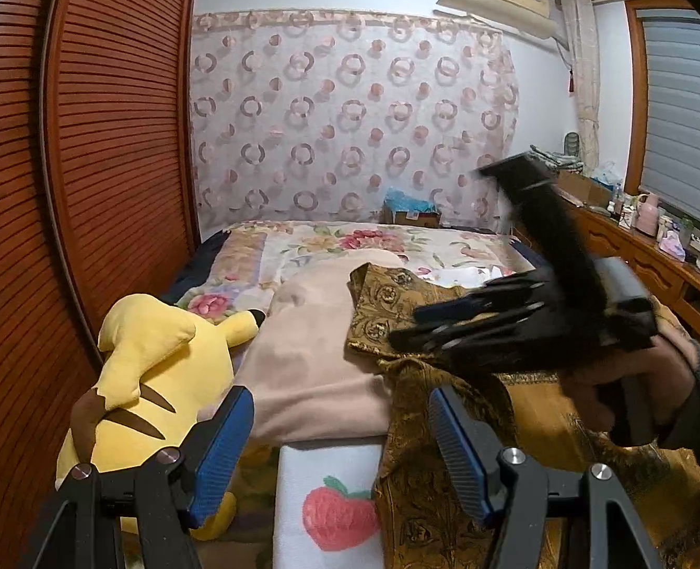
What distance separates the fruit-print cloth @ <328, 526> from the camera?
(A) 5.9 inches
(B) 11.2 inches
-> (A) 5.9 inches
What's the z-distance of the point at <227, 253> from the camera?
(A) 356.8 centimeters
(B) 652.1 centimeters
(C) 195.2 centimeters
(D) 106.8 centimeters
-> (D) 106.8 centimeters
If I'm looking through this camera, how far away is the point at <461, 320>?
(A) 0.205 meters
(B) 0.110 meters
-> (A) 0.205 meters
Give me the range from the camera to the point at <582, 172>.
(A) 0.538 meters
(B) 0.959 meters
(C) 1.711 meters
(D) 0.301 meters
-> (C) 1.711 meters
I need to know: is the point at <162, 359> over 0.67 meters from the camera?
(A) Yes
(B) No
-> (B) No
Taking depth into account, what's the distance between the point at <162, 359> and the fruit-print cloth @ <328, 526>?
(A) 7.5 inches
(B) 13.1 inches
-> (B) 13.1 inches
